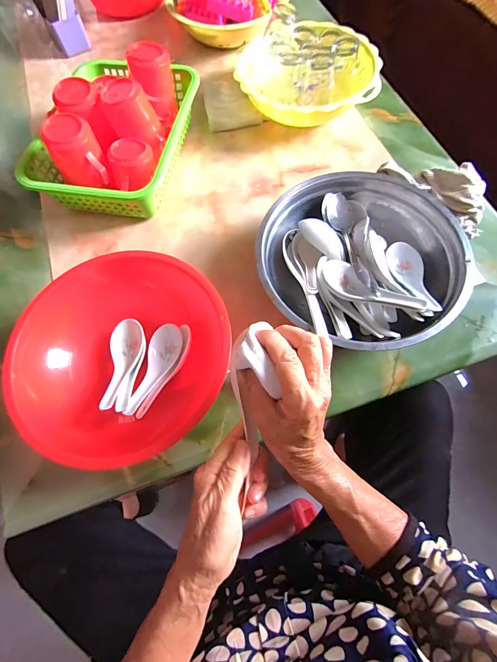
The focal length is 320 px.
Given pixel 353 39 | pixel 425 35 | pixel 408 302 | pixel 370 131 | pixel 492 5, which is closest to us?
pixel 408 302

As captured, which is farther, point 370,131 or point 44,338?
point 370,131

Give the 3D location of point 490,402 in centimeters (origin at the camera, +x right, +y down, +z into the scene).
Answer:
(74.7, 22.3, 98.7)

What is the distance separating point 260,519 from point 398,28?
1514 millimetres

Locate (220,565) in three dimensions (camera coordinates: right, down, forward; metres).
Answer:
(-0.021, 0.176, 0.239)

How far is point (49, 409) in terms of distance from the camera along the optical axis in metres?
0.361

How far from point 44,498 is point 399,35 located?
1550mm

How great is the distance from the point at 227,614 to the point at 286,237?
0.470m

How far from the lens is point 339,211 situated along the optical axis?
0.456 metres

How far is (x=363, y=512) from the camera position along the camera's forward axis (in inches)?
11.16

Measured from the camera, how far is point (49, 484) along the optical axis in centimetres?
38.1

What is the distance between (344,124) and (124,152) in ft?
1.292

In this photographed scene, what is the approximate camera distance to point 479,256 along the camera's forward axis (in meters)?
0.466

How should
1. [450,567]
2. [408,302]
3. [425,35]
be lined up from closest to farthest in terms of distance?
[450,567], [408,302], [425,35]

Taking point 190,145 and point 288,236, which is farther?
point 190,145

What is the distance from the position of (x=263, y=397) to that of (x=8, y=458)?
341mm

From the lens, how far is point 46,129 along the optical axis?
0.424 metres

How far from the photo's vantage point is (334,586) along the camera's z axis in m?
0.348

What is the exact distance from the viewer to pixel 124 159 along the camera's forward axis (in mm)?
462

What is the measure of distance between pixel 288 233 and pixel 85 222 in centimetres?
33.8

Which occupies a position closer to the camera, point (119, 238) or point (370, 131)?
point (119, 238)

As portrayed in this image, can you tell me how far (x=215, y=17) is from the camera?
62.8 cm

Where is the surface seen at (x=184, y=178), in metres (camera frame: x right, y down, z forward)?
(-0.110, -0.263, 0.548)
